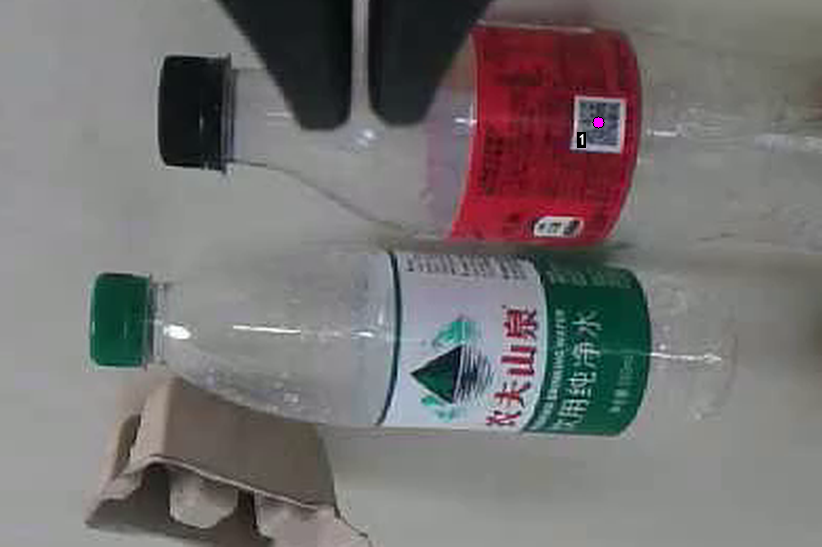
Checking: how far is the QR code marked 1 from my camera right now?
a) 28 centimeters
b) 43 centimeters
a
